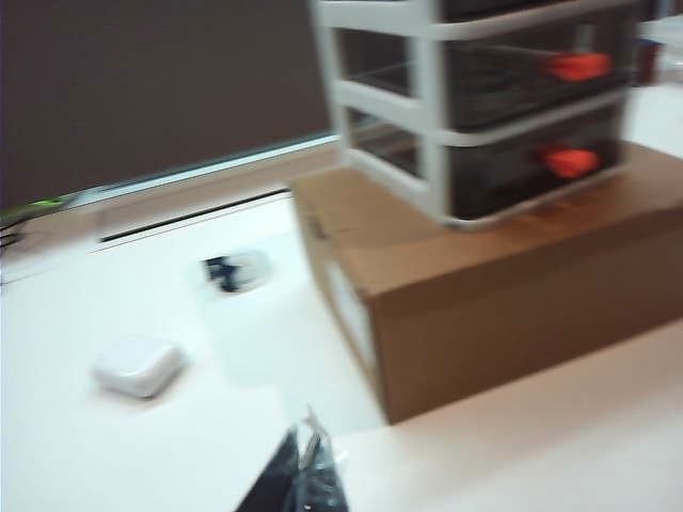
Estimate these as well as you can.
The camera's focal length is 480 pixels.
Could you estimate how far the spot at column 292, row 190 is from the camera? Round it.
~36 centimetres.
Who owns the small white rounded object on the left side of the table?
The photo doesn't show who owns it, so I can't tell.
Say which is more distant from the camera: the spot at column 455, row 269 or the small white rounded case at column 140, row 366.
The small white rounded case at column 140, row 366.
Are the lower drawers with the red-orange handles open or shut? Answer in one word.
Shut
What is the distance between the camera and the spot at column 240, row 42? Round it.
~60 centimetres.
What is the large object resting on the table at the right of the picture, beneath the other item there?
A brown cardboard box
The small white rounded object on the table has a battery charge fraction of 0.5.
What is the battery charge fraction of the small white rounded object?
Its battery charge fraction is 0.5.
